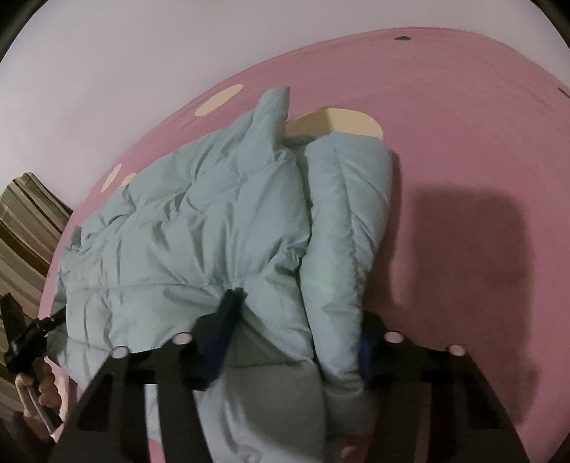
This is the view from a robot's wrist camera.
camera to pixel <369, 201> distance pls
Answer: Approx. 4.0 inches.
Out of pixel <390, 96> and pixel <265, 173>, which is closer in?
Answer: Pixel <265, 173>.
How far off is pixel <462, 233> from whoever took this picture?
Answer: Approx. 3.6 inches.
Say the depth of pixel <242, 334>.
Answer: Approx. 3.8 inches.
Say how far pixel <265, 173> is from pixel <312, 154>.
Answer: Approx. 1.2 inches.
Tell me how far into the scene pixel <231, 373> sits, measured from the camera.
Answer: Approx. 3.4 inches.
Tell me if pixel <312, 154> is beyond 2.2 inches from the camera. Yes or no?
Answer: Yes.
